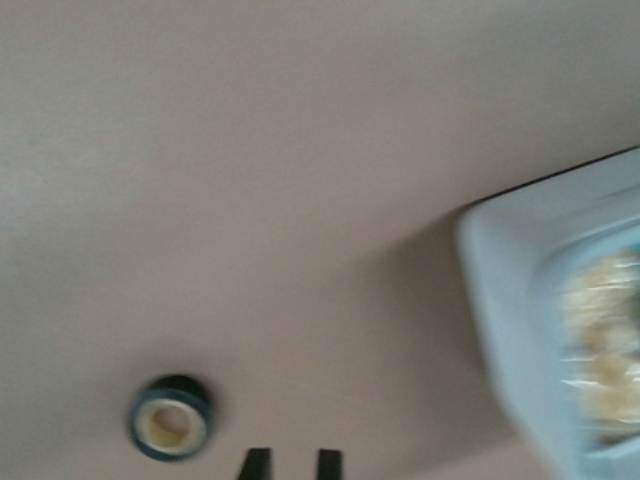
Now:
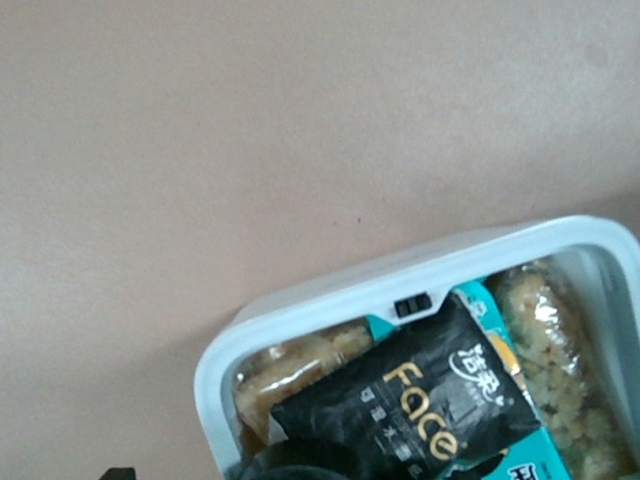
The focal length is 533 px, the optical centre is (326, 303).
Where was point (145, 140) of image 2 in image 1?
[393, 49]
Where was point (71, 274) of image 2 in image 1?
[318, 183]
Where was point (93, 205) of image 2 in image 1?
[341, 115]
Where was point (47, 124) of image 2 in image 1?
[300, 33]
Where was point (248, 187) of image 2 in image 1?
[485, 95]
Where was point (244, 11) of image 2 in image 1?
out of view
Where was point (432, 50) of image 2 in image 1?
out of view
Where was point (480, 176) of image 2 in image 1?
out of view
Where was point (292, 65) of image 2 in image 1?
out of view
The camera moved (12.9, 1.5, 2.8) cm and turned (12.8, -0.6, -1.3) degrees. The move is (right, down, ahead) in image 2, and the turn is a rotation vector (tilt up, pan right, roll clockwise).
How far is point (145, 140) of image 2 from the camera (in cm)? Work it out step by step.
Match in image 1: (393, 49)
Lens distortion: small
Without the rotation = (393, 49) rotated by (-12.8, 0.6, 1.3) degrees = (398, 184)
Disparity in x = 398 - 145 = 253 px
Pixels from centre = 398 - 326 = 72 px
Depth = (focal length · move right - pixels from centre · move ahead) / disparity = (533 · 12.9 - 72 · 2.8) / 253 = (6875.7 - 201.6) / 253 = 6674.1 / 253 = 26.4 cm
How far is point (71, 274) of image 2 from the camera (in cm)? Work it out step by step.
Match in image 1: (318, 183)
Lens distortion: small
Without the rotation = (318, 183) rotated by (-12.8, 0.6, 1.3) degrees = (325, 304)
Disparity in x = 325 - 71 = 254 px
Pixels from centre = 325 - 326 = -1 px
Depth = (focal length · move right - pixels from centre · move ahead) / disparity = (533 · 12.9 - (-1) · 2.8) / 254 = (6875.7 - (-2.8)) / 254 = 6878.5 / 254 = 27.1 cm
